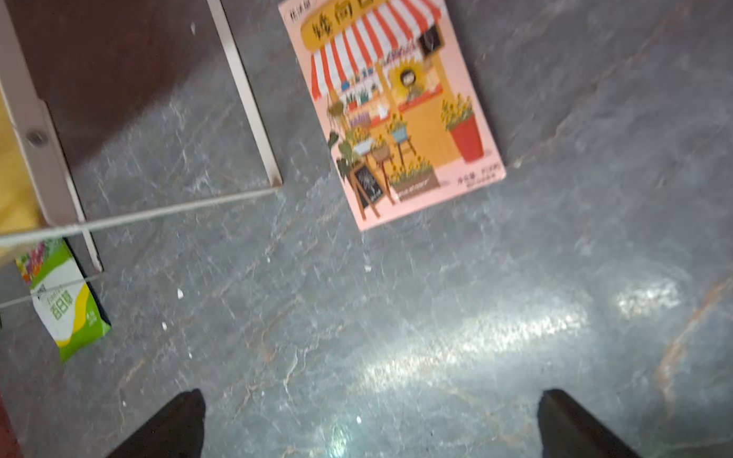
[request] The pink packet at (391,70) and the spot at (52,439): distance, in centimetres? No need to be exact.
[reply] approximately 70 centimetres
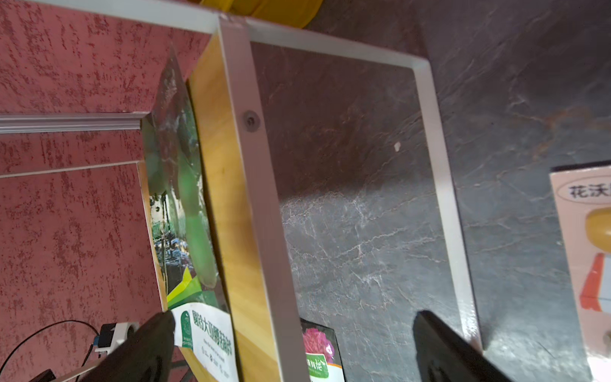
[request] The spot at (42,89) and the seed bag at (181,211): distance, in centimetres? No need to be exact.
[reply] approximately 62 centimetres
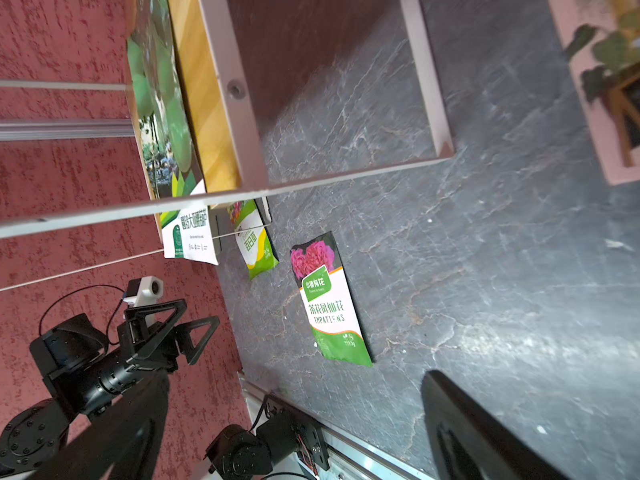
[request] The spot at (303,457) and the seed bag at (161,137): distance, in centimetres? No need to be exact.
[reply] approximately 51 centimetres
